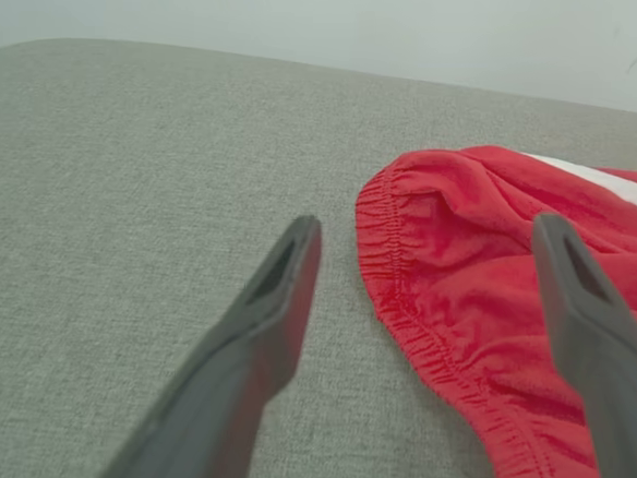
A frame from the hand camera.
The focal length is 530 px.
The camera is separated from pixel (479, 114) by 37.8cm.
Pixel (422, 168) lies at roughly 21.3cm from the camera.
Pixel (182, 60) and pixel (125, 66) are 4.2cm apart.
The Euclidean distance from pixel (551, 71) to pixel (44, 120) measures 51.9cm.
The 3D distance between pixel (425, 193) and pixel (422, 168) comes to 1.1cm.
Measured from the camera, the closer of pixel (125, 66) and pixel (44, 120) is pixel (44, 120).
Comparing how far pixel (551, 71) and pixel (182, 60) are from the camera, the farther is pixel (551, 71).
From where the picture was taken, pixel (425, 193) is about 21.2cm away.
